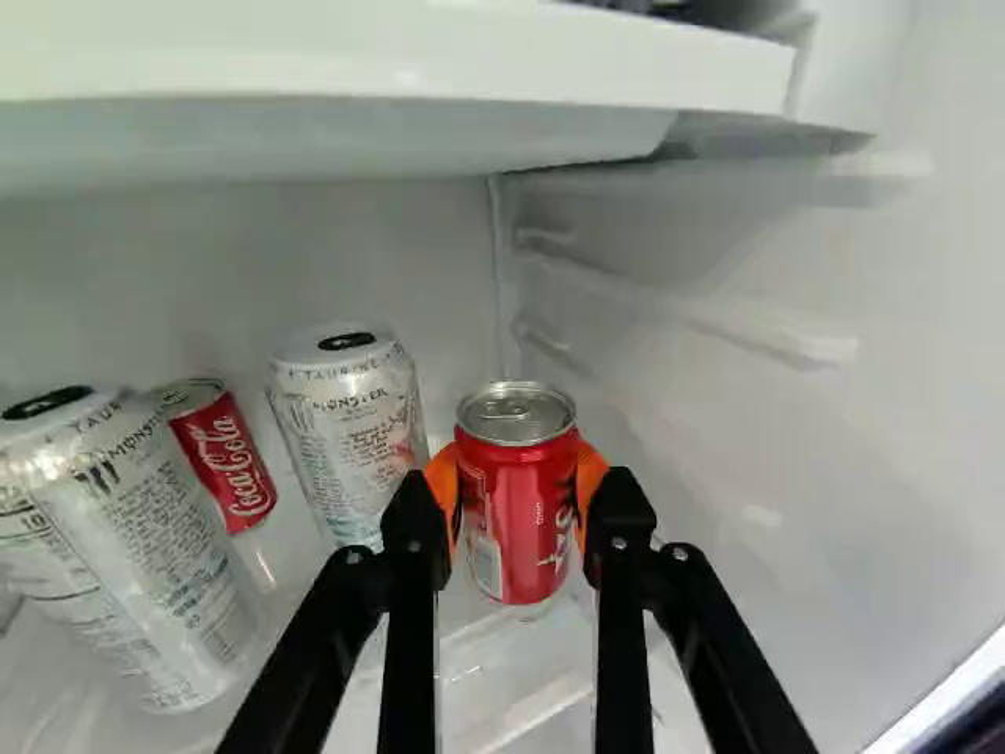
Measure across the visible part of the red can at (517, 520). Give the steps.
Actual size ≈ 10.7 cm
Edges: (517, 382), (517, 603)
Size in pixels = 603 − 382 = 221 px
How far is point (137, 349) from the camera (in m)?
0.251
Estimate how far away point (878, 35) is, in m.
0.096
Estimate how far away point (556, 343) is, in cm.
31.3
